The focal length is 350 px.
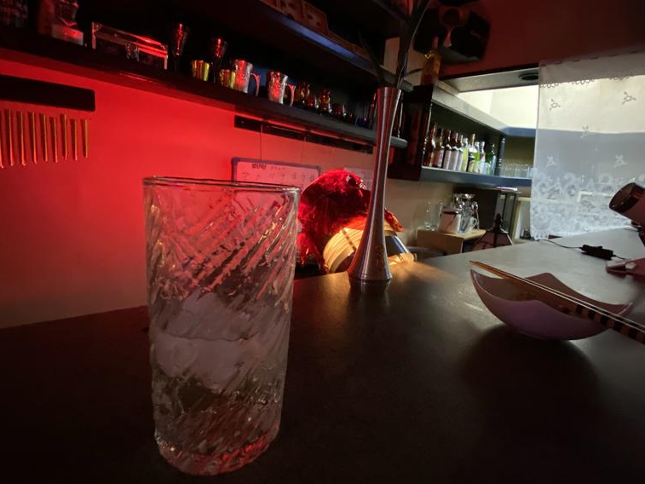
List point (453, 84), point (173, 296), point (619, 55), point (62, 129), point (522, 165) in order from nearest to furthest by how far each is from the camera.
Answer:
point (173, 296) → point (62, 129) → point (619, 55) → point (453, 84) → point (522, 165)

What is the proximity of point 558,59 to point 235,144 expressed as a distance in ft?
6.99

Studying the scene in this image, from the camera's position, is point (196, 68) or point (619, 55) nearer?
point (196, 68)

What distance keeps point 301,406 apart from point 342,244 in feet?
2.30

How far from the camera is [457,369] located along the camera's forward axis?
34 cm

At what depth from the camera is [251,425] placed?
22 centimetres

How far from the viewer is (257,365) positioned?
8.8 inches

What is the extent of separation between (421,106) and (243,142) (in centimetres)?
138

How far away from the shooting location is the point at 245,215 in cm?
22

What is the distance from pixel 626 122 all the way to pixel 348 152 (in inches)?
69.9

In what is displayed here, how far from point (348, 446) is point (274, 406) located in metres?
0.06

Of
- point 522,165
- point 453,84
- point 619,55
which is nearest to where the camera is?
point 619,55

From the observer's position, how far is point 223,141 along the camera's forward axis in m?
1.53

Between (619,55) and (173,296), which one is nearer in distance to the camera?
(173,296)

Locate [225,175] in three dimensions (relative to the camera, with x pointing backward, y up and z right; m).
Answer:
(-1.56, 0.30, -0.43)

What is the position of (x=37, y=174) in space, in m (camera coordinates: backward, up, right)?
(-1.11, 0.21, -0.87)

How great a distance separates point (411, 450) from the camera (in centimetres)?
23

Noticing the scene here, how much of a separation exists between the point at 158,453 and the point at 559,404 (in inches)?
12.5

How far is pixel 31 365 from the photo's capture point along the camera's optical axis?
31 centimetres

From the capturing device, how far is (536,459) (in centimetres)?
23

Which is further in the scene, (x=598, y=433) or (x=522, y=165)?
(x=522, y=165)

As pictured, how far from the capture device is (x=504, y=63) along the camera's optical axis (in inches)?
92.6

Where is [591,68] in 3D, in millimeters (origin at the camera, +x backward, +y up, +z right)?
(-2075, 1088, 1691)
